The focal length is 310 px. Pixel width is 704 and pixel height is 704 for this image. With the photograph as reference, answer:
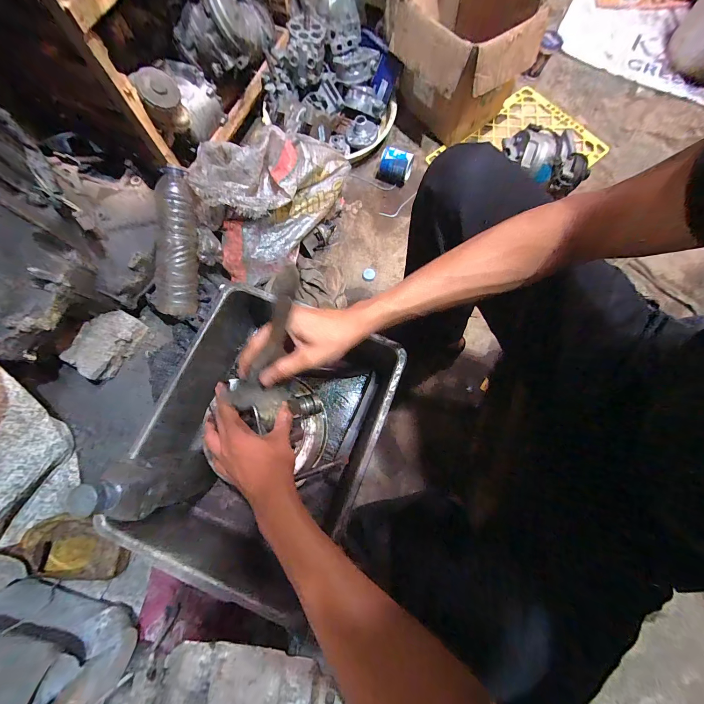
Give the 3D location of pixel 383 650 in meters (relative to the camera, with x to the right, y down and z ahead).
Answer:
(0.022, 0.208, 0.216)

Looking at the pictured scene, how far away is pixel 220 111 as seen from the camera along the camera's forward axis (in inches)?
29.30

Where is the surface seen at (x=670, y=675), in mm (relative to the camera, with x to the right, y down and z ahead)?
(604, 612, 587)

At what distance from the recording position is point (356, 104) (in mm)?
831

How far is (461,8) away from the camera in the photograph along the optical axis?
808mm

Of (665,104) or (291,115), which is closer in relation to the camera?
(291,115)

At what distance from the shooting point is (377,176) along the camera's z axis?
86.8 centimetres

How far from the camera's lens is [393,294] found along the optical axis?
33.2 cm

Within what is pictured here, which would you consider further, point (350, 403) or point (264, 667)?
point (350, 403)

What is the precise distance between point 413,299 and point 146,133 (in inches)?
27.08

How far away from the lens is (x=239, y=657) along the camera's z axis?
11.38 inches

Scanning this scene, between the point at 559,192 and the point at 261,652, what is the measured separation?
0.998 metres

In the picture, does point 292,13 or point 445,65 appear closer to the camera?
point 445,65

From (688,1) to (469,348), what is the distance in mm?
1336

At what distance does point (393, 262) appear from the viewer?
82.7cm

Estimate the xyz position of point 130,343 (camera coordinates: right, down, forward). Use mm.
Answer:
(-527, -19, 738)

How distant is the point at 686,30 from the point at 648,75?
13.3 cm

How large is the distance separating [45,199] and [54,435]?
455 mm

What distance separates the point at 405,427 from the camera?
726mm

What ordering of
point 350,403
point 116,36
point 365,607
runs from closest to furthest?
point 365,607
point 350,403
point 116,36

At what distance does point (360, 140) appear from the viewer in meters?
0.826

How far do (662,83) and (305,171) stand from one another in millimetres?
1119

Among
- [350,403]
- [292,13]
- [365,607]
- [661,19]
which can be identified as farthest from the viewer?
[661,19]
